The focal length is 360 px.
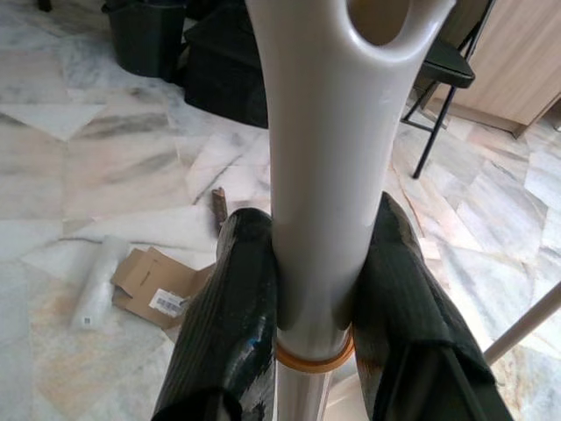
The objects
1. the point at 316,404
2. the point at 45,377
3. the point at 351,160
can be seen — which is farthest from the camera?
the point at 45,377

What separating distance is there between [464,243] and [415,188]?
0.254 meters

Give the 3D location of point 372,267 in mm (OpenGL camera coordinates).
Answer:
(18, -12, -74)

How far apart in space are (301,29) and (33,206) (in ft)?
3.233

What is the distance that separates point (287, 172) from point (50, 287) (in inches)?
33.71

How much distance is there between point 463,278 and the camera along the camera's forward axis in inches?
43.04

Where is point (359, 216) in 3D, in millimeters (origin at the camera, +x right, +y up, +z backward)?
(13, -1, -64)

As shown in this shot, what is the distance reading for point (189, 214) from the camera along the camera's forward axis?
94.2 cm

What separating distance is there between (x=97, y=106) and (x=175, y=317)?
0.739m

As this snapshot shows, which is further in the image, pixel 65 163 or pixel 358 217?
pixel 65 163

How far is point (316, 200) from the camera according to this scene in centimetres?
6.1

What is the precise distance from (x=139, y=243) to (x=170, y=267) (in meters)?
0.109

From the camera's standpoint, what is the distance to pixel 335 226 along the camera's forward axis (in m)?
0.064

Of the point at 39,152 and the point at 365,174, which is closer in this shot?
the point at 365,174

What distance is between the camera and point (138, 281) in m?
0.759

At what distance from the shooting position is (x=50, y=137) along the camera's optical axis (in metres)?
0.969

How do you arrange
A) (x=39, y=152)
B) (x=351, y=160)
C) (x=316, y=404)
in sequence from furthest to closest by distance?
(x=39, y=152)
(x=316, y=404)
(x=351, y=160)

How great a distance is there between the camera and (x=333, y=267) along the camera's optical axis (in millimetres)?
70

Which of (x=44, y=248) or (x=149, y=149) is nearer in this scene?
(x=44, y=248)

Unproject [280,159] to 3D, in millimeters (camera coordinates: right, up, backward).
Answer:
(-1, 9, -61)

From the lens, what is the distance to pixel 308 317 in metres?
0.079

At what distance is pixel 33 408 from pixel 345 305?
0.767 meters

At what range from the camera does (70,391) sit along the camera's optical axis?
641mm
